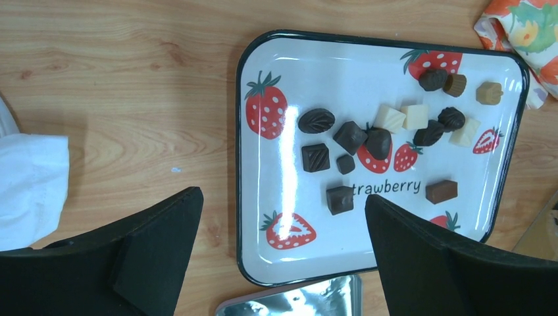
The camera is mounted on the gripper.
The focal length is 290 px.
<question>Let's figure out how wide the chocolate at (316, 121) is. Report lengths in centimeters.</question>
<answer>2.4</answer>
